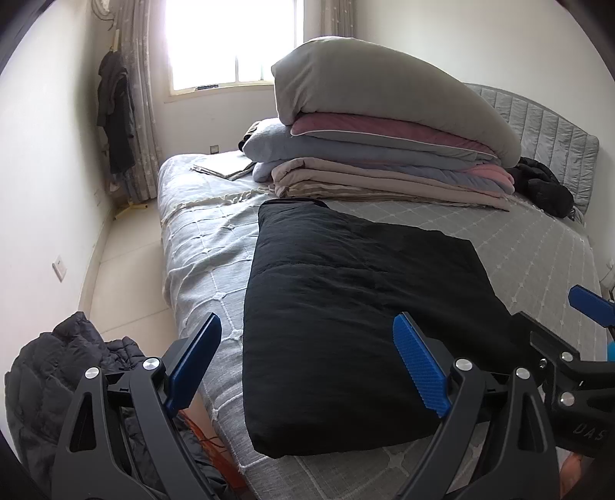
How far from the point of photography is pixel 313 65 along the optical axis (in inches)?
16.17

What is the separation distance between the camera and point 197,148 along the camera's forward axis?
1.849 m

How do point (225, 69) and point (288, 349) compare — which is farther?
point (225, 69)

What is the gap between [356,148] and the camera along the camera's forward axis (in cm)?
58.7

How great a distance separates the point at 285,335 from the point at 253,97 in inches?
92.26

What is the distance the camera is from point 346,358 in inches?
5.58

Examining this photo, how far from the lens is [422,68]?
42.6 cm

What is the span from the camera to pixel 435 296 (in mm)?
207

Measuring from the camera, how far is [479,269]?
250 millimetres

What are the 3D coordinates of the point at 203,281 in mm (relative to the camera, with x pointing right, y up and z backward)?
(-153, -44, -328)

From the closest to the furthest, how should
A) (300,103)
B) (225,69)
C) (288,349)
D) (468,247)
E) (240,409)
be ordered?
(288,349) < (240,409) < (468,247) < (300,103) < (225,69)

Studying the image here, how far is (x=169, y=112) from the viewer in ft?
4.969

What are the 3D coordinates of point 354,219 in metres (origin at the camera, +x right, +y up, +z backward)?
(0.071, 0.049, -0.346)

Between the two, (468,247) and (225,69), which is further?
(225,69)

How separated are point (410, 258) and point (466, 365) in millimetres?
214

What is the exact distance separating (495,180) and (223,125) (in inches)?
83.25

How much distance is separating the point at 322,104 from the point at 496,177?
622 millimetres
